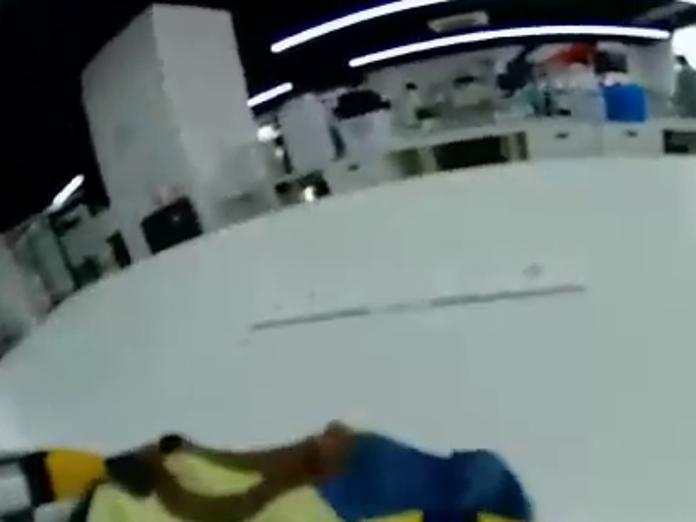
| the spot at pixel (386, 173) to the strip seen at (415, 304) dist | 201 cm. |
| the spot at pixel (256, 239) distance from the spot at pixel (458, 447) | 56 cm. |
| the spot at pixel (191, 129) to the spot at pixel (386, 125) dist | 142 cm. |
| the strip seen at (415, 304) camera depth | 27 cm. |
